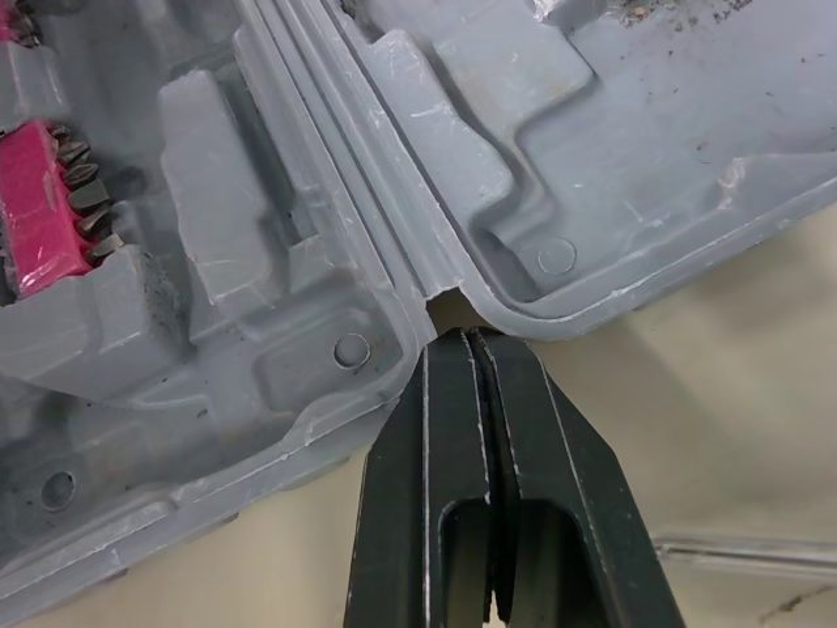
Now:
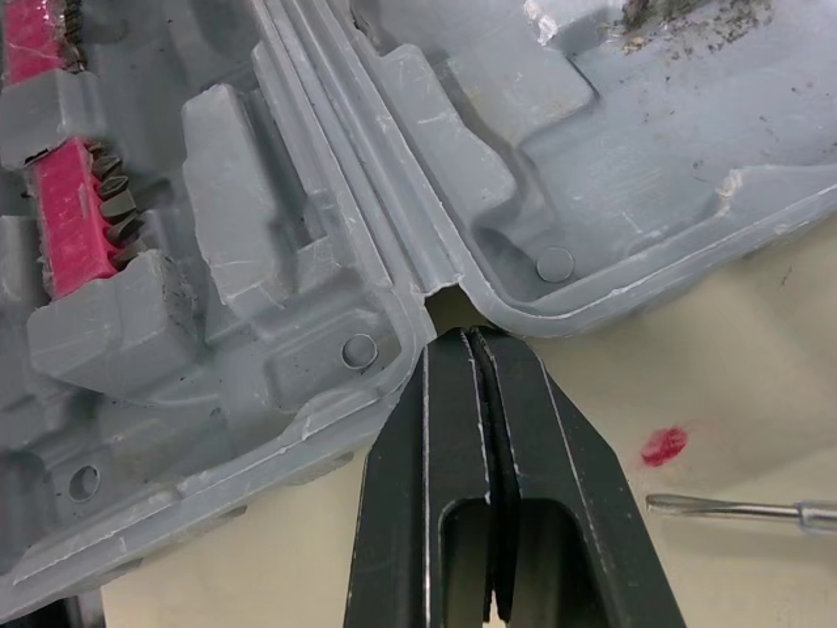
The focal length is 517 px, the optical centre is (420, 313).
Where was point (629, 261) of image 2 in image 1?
moved
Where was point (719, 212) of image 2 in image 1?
moved
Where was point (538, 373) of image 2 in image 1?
on the gripper
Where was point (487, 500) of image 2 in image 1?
on the gripper
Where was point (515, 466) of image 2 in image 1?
on the gripper
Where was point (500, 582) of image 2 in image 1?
on the gripper
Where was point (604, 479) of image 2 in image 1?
on the gripper
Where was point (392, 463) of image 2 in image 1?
on the gripper
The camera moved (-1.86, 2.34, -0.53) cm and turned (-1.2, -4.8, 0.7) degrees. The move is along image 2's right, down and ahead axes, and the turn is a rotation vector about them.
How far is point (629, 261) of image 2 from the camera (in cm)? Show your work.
Match in image 1: it moved, so can't triangulate
Depth ≈ 9.3 cm
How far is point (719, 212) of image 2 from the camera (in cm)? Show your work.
Match in image 1: it moved, so can't triangulate
Depth ≈ 9.2 cm
